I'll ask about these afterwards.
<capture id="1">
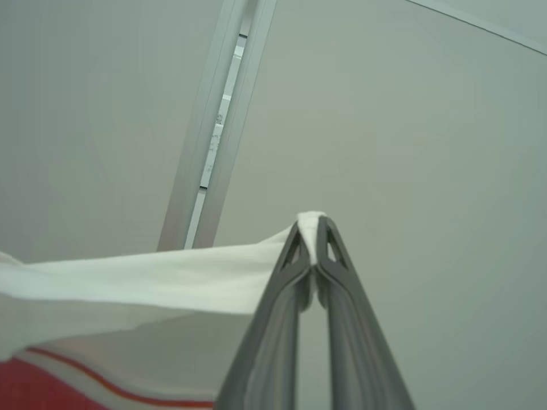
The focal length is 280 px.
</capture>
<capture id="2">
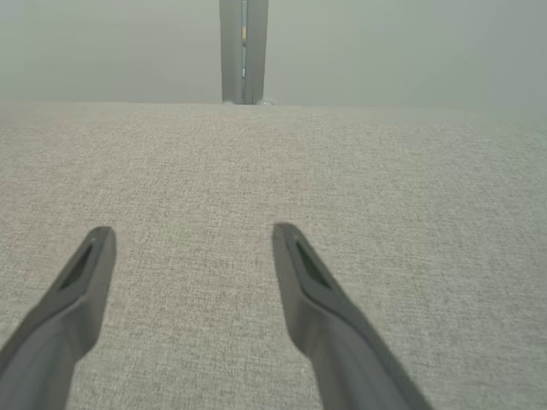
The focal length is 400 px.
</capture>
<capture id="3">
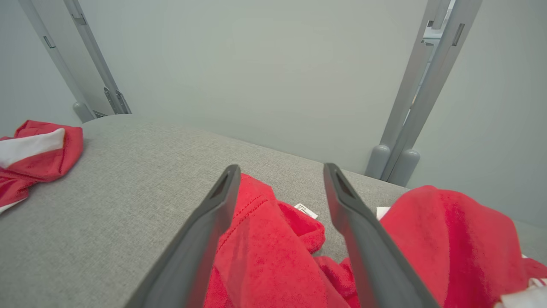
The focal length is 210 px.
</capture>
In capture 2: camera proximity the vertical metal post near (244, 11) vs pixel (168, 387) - pixel (168, 387)
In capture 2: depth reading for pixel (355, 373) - 3 inches
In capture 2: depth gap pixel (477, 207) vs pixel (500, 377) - 4 inches
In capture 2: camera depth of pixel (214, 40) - 26 inches
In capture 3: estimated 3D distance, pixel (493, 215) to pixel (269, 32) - 19 inches
